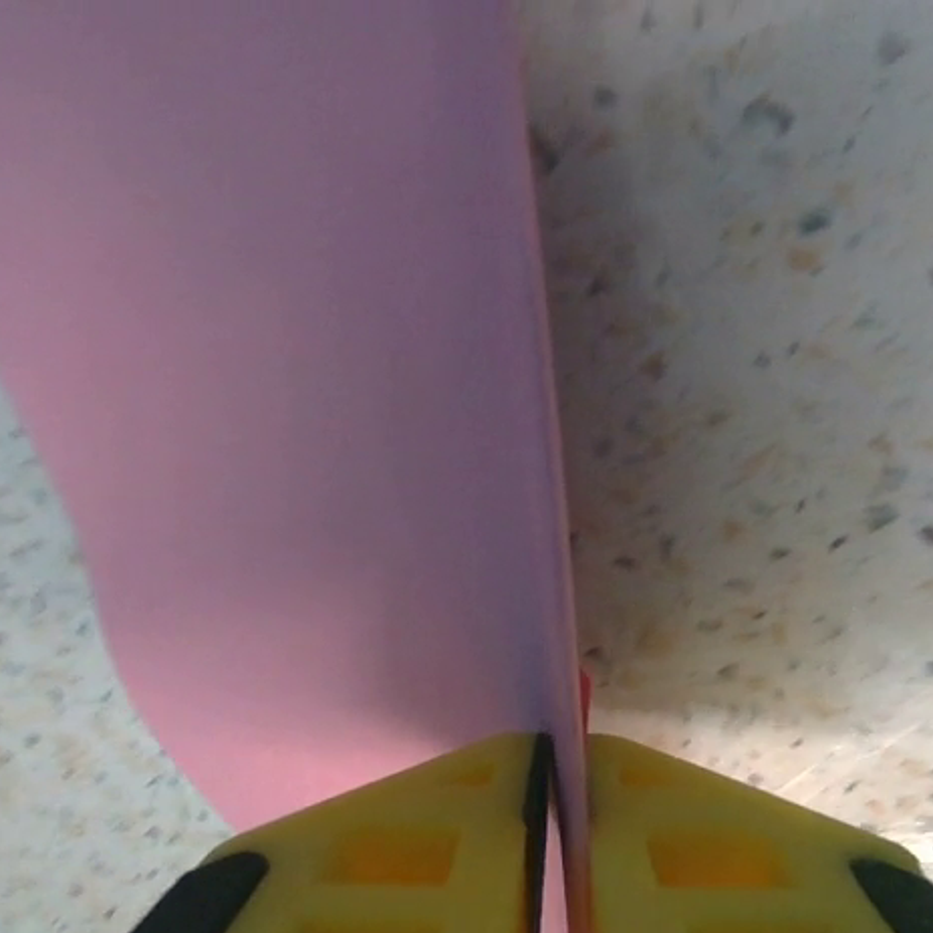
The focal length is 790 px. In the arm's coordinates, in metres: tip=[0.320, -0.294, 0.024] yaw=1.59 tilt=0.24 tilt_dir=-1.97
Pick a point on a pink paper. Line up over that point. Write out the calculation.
Pink paper: at (234, 222)
Going straight down, the gripper lands at: (573, 719)
Error right in the image ~ -0.042 m
Error up in the image ~ 0.061 m
Image right, in the arm's axes = (cos(yaw), sin(yaw)) = (cos(1.59), sin(1.59)) = (-0.019, 1.000)
Image up, in the arm's axes = (-sin(yaw), cos(yaw)) = (-1.000, -0.019)
Move = error right * image right + error up * image up = -0.042 * (-0.019, 1.000) + 0.061 * (-1.000, -0.019) = (-0.060, -0.043) m
Goal = tip + move = (0.320, -0.294) + (-0.060, -0.043) = (0.260, -0.337) m
Distance to move = sqrt((-0.060)**2 + (-0.043)**2) = 0.074 m
Lined up before moving (within 0.02 m)? 0.074 >= 0.02, so no
